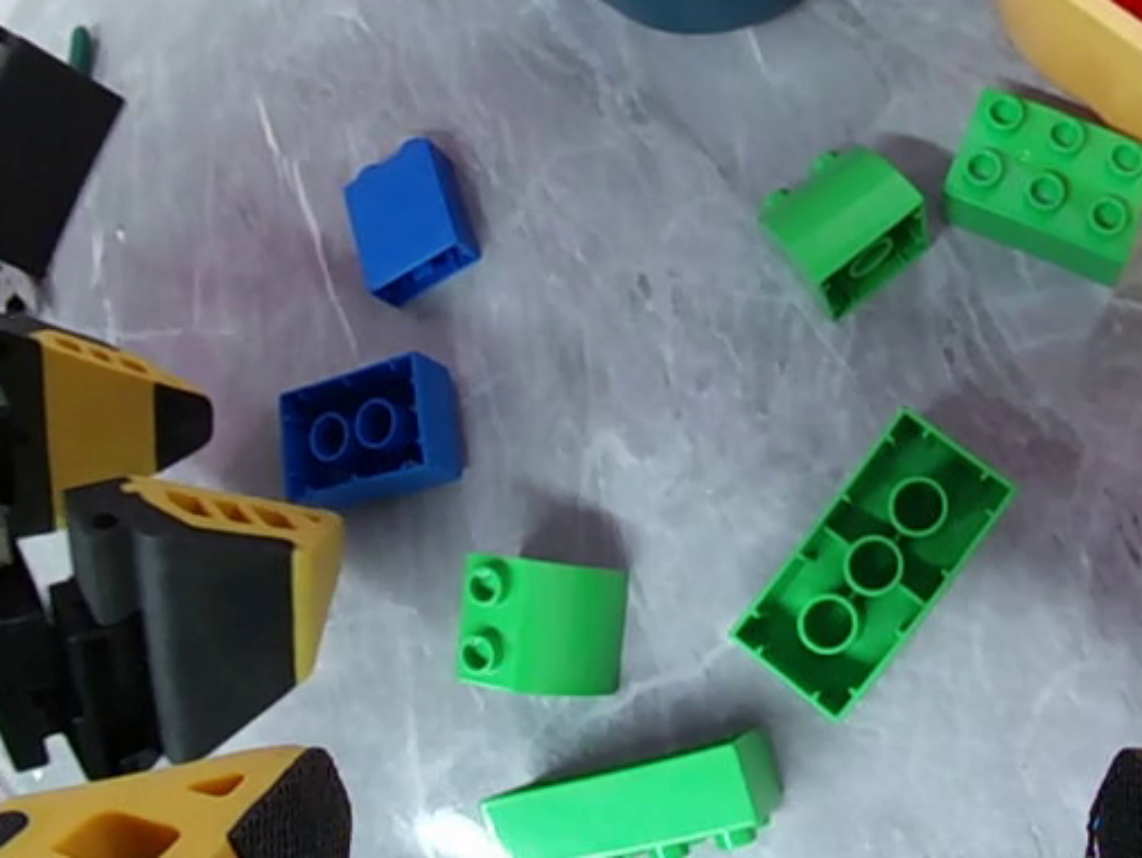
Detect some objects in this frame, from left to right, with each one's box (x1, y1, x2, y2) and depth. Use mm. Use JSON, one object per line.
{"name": "blue toy brick", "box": [280, 352, 465, 508], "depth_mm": 249}
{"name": "blue toy brick", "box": [345, 138, 481, 307], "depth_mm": 260}
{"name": "green toy brick", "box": [456, 553, 627, 695], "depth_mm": 209}
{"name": "green toy brick", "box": [733, 409, 1016, 718], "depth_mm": 206}
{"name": "green toy brick", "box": [761, 149, 928, 318], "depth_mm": 211}

